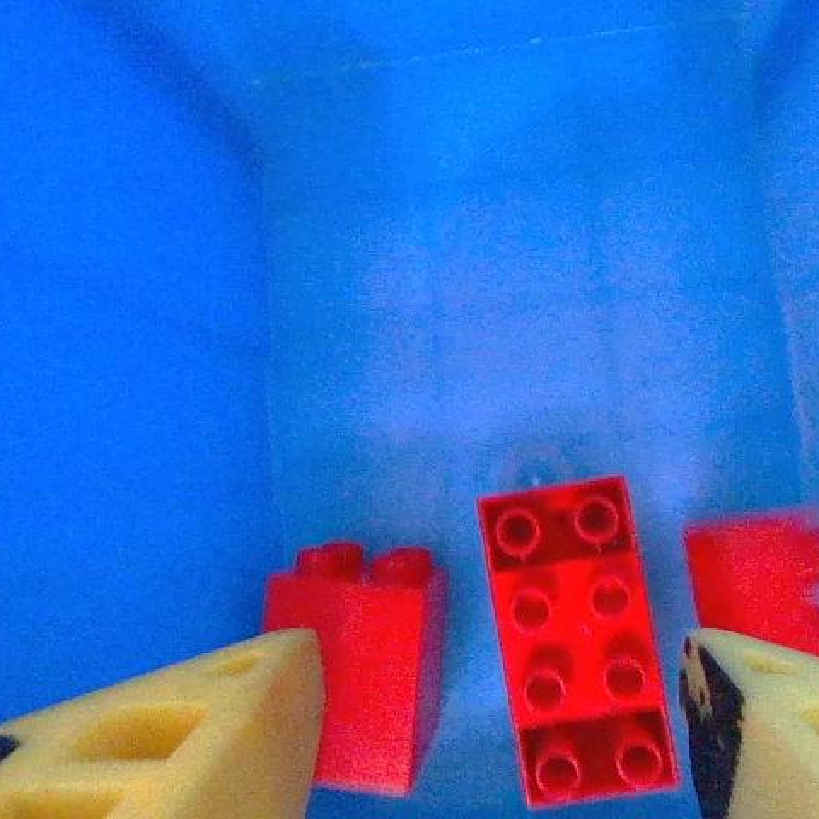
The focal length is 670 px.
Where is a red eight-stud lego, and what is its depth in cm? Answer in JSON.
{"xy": [575, 640], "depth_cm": 13.5}
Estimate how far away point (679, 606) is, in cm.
15.4
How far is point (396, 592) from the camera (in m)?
0.132
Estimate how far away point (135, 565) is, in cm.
10.6
